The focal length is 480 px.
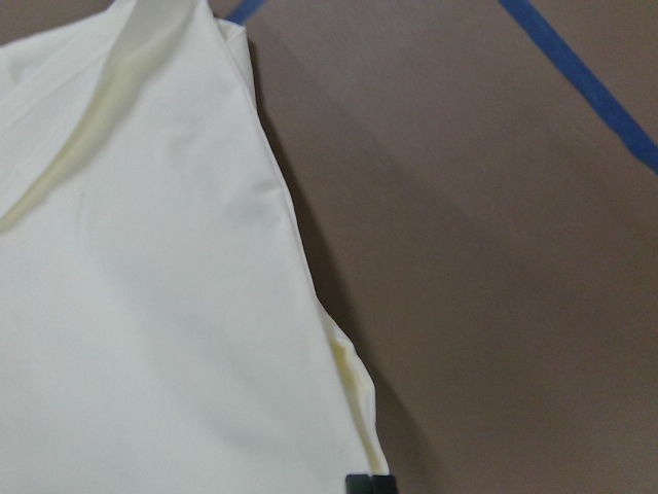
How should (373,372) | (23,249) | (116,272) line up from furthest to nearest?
(23,249), (116,272), (373,372)

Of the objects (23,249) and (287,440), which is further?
(23,249)

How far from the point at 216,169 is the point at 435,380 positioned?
16.0 centimetres

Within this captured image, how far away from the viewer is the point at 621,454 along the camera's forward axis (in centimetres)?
21.3

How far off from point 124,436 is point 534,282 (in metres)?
0.242

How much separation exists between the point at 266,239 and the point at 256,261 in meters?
0.013

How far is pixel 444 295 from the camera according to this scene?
23.4cm

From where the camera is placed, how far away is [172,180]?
0.874 ft

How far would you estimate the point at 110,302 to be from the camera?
10.93 inches

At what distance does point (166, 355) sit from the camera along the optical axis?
26.3cm

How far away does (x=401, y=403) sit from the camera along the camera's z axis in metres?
0.240

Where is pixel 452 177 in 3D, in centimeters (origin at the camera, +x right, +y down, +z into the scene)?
(6.0, -3.3, 23.3)

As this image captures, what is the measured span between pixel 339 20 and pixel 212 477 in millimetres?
250

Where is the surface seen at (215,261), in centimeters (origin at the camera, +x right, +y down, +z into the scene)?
(-6.2, 0.9, 25.7)

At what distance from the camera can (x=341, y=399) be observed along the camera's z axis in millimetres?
214

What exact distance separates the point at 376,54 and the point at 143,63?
5.35 inches

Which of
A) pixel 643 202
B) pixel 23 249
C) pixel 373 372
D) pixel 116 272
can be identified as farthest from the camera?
pixel 23 249

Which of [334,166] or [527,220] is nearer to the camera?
[527,220]

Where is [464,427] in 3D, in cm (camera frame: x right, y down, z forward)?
(6.5, 8.9, 23.2)

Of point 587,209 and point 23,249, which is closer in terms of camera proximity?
point 587,209

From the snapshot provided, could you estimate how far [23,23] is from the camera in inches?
12.18

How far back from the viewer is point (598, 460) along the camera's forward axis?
21.6 cm

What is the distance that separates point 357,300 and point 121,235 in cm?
14.1
